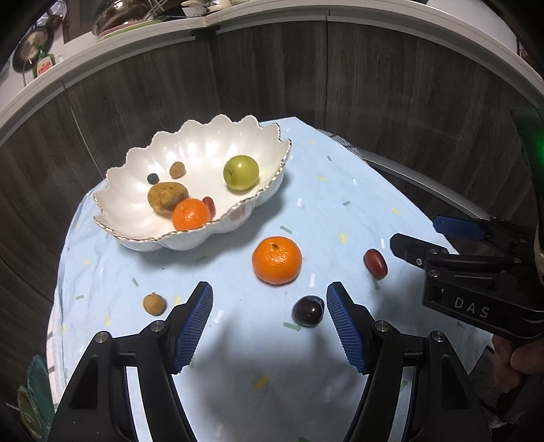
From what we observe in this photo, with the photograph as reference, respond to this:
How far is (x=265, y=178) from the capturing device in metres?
0.272

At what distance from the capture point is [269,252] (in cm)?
18.2

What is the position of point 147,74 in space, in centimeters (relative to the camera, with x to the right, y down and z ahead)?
(-31.6, -40.6, 35.9)

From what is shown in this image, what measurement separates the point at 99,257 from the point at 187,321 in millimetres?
259

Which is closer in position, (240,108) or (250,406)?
(250,406)

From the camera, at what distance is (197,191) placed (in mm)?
292

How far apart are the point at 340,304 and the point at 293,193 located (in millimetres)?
206

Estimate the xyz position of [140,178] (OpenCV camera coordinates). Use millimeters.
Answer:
(-219, -89, 300)

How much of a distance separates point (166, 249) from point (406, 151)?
1.611ft

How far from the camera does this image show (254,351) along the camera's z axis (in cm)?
15.6

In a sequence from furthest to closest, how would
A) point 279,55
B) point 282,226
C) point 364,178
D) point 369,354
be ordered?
point 279,55 > point 364,178 > point 282,226 > point 369,354

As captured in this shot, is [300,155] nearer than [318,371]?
No

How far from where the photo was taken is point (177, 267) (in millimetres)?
218

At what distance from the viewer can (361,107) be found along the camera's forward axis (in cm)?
36.5

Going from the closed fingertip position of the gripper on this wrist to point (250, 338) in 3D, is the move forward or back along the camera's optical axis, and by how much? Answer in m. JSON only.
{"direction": "forward", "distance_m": 0.033}

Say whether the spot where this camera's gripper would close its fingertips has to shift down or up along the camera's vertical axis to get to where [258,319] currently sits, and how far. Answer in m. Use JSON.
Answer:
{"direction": "down", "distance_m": 0.046}

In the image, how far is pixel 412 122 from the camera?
0.312 metres

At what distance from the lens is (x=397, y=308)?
0.533 ft

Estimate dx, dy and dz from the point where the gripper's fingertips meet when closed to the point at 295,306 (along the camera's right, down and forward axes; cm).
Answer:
(2.2, 3.0, 3.7)

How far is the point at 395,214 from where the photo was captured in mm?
236

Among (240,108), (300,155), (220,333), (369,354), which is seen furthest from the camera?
(240,108)

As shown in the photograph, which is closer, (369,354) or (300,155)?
(369,354)

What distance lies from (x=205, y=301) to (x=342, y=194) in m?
0.231

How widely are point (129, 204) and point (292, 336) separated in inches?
11.30

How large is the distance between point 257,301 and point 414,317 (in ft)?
0.514

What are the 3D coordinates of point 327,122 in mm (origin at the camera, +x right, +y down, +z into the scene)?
(142, -262, 445)

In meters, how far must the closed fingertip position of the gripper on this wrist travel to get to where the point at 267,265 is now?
0.049
